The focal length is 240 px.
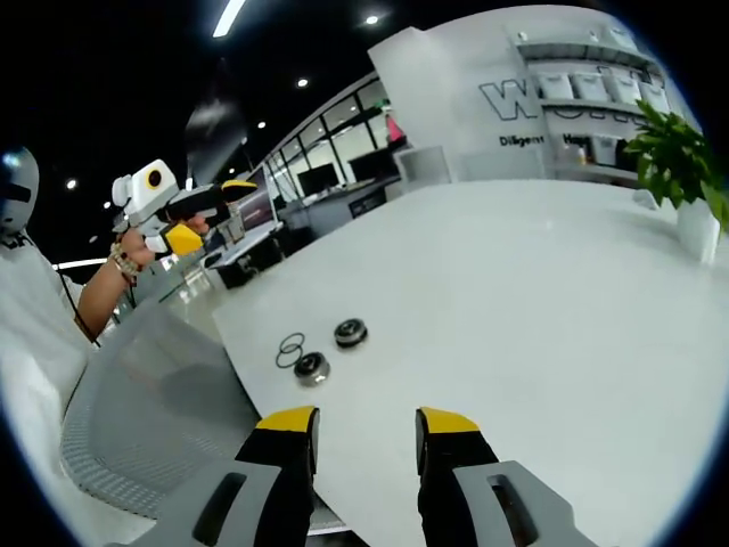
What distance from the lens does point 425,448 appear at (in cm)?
6.8

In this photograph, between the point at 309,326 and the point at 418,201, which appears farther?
the point at 418,201

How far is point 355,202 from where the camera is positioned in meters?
2.310

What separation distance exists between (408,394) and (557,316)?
192mm

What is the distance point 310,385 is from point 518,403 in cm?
22.0

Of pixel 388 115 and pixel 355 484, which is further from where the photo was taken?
pixel 388 115

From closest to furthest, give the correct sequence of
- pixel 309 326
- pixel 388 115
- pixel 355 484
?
pixel 355 484 → pixel 309 326 → pixel 388 115

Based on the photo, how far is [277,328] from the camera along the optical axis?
40.1 centimetres

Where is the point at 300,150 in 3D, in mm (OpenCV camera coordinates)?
(-1418, -2975, 4318)

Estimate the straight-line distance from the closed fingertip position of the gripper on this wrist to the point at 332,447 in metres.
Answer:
0.104

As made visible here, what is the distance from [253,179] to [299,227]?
216.6 cm

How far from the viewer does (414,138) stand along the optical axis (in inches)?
89.59

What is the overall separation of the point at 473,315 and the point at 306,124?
494.1 centimetres

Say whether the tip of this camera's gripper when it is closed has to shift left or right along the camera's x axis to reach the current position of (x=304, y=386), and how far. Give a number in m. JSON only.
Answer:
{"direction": "left", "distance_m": 0.078}

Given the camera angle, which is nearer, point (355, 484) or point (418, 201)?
point (355, 484)

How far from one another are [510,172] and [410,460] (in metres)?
1.319

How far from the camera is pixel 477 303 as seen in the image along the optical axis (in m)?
0.286

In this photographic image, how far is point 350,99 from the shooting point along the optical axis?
10.004ft

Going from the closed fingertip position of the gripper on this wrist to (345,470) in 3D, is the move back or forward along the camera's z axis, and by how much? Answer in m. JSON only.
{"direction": "forward", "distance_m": 0.035}

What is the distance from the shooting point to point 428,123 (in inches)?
81.77

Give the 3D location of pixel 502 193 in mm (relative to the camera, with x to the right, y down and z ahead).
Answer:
(478, -348, 699)

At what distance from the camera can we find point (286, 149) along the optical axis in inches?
175.09

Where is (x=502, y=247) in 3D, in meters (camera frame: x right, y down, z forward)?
(0.248, -0.080, 0.385)

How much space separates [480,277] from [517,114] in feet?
8.156

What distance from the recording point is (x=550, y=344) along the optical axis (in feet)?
0.617

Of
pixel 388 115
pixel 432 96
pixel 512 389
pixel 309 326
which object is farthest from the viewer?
pixel 388 115

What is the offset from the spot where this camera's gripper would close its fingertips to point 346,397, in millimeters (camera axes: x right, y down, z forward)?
(-25, 47, 106)
